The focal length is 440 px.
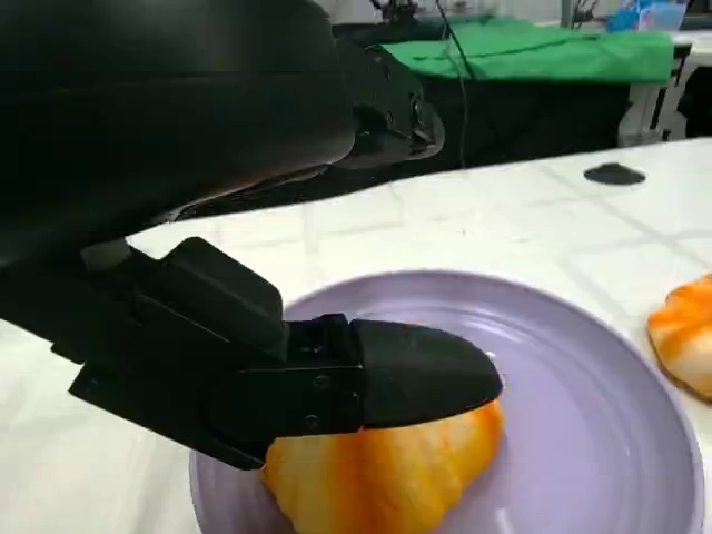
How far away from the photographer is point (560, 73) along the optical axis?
69.3 cm

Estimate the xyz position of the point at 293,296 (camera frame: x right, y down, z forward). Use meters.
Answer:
(-0.049, 0.020, 0.313)

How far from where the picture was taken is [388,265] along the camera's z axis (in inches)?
13.51

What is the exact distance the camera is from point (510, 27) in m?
1.027

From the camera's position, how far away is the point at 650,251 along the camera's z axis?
13.26 inches

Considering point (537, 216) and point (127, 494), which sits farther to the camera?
point (537, 216)

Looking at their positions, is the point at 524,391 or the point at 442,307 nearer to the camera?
the point at 524,391

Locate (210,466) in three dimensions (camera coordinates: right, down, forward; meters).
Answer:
(-0.060, 0.078, 0.172)

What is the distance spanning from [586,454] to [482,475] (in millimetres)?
48

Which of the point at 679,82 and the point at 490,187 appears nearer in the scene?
the point at 490,187

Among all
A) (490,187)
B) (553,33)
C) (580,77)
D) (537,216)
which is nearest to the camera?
(537,216)

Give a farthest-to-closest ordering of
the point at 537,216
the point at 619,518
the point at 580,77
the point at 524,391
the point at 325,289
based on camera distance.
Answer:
1. the point at 580,77
2. the point at 537,216
3. the point at 325,289
4. the point at 524,391
5. the point at 619,518

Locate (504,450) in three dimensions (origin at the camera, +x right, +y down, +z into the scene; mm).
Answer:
(63, 80, 192)

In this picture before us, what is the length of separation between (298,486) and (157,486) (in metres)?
0.081

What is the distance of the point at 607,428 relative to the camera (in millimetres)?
195

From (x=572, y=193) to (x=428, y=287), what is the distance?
0.258m

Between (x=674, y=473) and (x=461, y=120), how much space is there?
62.7 centimetres

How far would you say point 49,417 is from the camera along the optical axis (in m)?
0.230

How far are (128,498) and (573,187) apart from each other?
0.459 m

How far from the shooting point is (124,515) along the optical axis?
0.180m

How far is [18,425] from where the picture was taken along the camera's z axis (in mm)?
226

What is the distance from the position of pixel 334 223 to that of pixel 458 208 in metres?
0.123

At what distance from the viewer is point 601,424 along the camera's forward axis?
0.198 meters
